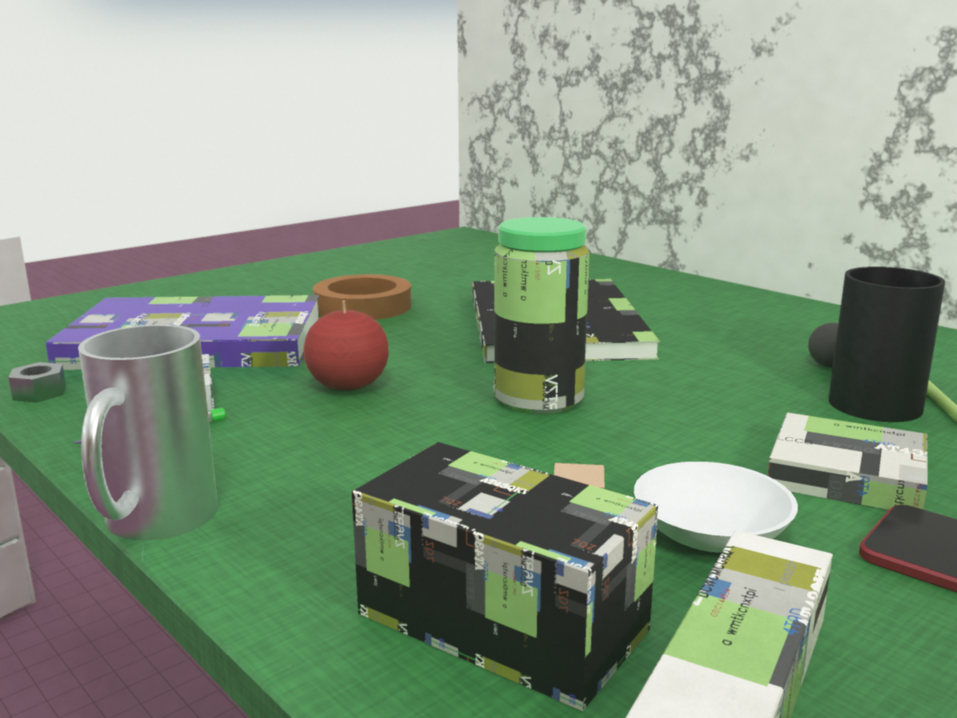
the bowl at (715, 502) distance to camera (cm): 56.7
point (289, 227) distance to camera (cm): 551.5
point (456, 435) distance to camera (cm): 68.0
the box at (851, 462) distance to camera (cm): 58.2
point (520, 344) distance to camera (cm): 69.9
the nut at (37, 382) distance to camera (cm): 74.2
